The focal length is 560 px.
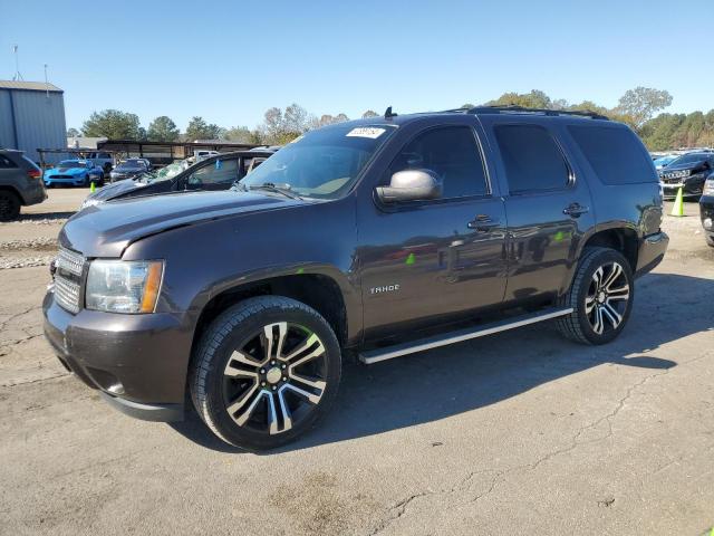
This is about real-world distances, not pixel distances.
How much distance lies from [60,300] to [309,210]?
1548 mm

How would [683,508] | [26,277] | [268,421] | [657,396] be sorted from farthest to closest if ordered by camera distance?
[26,277], [657,396], [268,421], [683,508]

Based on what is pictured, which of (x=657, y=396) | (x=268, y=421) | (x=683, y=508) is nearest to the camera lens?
(x=683, y=508)

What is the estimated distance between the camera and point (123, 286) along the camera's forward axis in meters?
2.87

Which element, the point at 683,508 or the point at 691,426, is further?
the point at 691,426

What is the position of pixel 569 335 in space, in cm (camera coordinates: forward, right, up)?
(495, 188, -60)

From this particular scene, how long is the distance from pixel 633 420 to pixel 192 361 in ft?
9.17

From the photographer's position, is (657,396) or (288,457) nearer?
(288,457)

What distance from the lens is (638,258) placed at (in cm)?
528

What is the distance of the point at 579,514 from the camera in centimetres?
268

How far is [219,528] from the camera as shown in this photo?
2.57 meters

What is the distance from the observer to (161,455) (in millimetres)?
3182

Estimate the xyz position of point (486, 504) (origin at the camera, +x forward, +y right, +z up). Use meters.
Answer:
(2.75, 0.64, -1.16)

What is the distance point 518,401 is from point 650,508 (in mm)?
1244

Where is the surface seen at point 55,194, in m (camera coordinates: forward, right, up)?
(25.23, -13.61, 3.30)

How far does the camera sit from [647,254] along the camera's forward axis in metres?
5.32

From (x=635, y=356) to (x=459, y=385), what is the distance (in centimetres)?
170

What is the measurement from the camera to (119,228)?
306 centimetres

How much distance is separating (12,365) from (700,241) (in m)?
11.2

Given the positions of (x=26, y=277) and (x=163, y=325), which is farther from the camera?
(x=26, y=277)

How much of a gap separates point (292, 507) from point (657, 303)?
5357 mm

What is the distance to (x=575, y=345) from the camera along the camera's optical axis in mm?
5016

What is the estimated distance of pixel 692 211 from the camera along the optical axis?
52.6 feet
